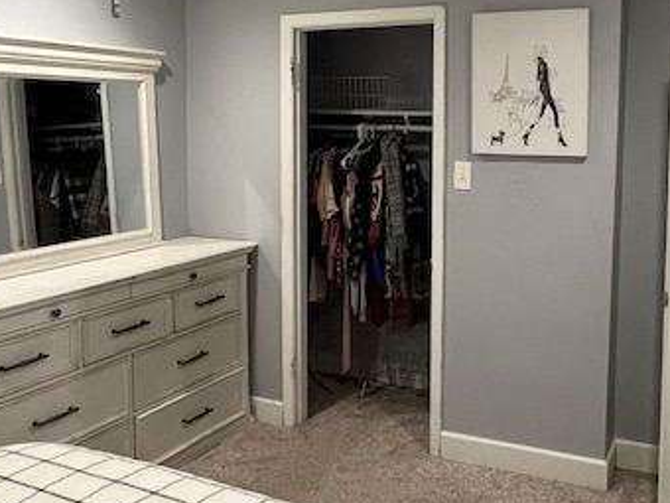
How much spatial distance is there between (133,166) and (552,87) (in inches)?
77.1

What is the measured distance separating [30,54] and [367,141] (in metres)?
1.59

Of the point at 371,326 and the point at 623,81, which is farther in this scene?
the point at 371,326

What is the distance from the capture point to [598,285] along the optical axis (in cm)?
275

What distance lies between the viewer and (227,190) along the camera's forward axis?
146 inches

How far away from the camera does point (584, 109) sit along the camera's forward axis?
264 centimetres

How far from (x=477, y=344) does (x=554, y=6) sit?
1462 millimetres

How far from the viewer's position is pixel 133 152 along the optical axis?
11.3ft

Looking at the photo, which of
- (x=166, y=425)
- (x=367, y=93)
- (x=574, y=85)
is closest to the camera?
(x=574, y=85)

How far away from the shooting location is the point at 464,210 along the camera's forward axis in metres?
3.02

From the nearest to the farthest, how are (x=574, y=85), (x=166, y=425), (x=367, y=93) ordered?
(x=574, y=85)
(x=166, y=425)
(x=367, y=93)

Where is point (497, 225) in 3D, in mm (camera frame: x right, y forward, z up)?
(689, 2939, 108)

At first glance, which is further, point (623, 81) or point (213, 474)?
point (213, 474)

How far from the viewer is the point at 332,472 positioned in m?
3.19

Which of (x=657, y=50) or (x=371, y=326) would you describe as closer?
(x=657, y=50)

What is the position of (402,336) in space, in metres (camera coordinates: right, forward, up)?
(0.40, 4.14, -0.48)

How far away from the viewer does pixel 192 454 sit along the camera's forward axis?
3392 mm

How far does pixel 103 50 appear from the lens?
125 inches

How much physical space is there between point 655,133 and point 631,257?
54 cm

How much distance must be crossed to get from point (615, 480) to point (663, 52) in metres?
1.80

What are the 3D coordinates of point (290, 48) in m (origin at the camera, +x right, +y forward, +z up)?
(-0.21, 3.35, 0.97)

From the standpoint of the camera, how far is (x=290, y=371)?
367 centimetres

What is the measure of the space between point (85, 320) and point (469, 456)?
1.67 metres
